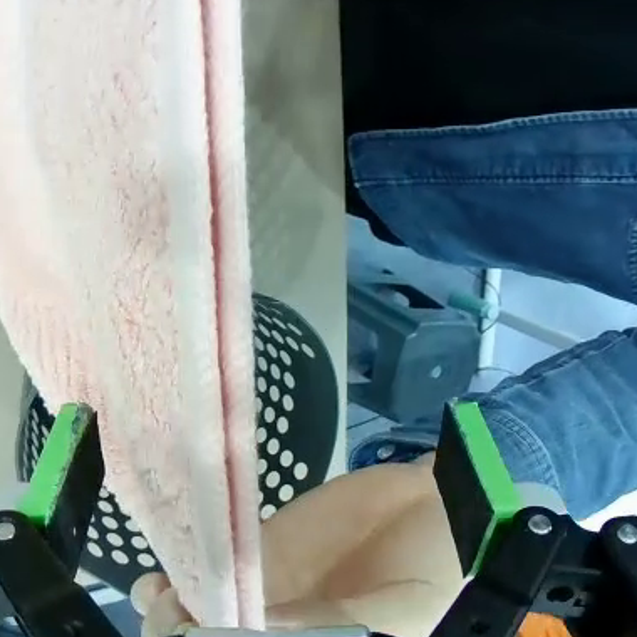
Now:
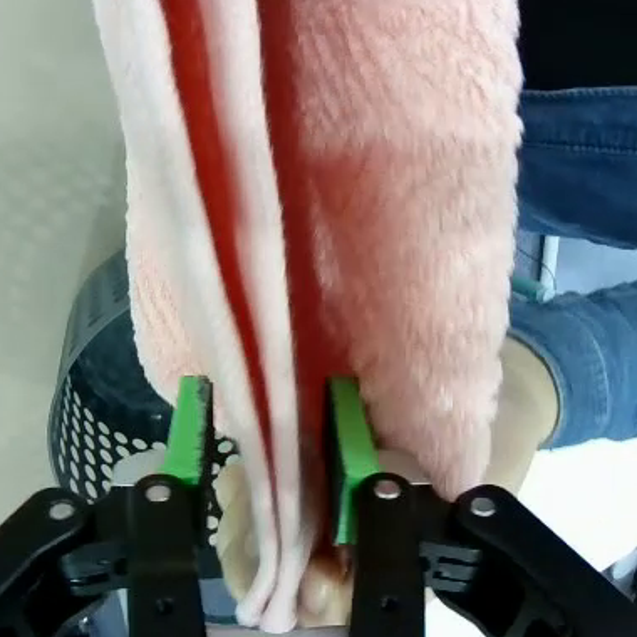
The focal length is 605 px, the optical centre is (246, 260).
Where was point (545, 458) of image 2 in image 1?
hidden
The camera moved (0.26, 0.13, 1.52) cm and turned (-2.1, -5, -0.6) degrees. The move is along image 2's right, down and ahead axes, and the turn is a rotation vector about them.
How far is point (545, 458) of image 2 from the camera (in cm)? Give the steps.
Same point in image 1: hidden, so can't triangulate
Estimated depth ≈ 85.2 cm
